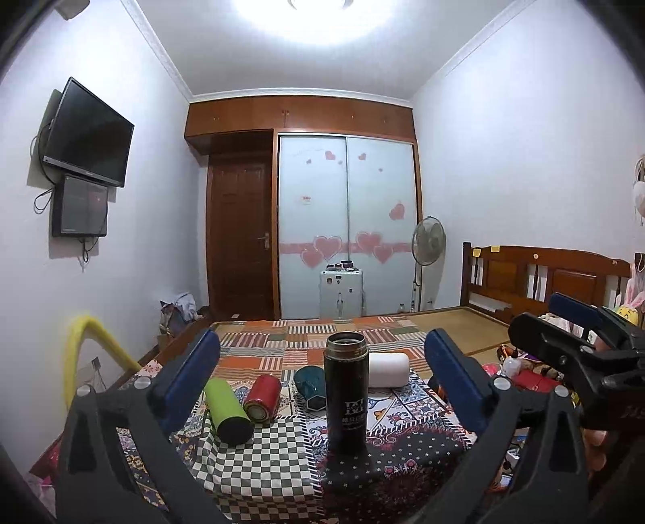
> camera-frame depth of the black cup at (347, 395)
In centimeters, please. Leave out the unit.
30
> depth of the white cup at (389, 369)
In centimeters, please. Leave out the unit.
49
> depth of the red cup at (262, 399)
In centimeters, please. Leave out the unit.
40
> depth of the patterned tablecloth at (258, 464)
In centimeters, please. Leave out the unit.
28
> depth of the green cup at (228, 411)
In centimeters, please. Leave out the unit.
34
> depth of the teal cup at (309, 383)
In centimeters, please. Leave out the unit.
46
